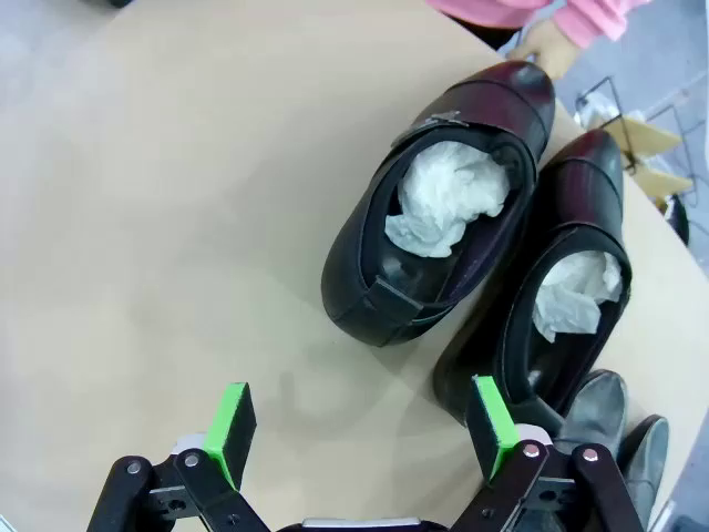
pixel (329, 131) depth from viewpoint (centimetres) = 28.2
distance camera to pixel (253, 244) (centimetres) = 26.1
viewer distance to pixel (194, 126) (centimetres) = 26.7
range to pixel (91, 36) (centimetres) = 26.3
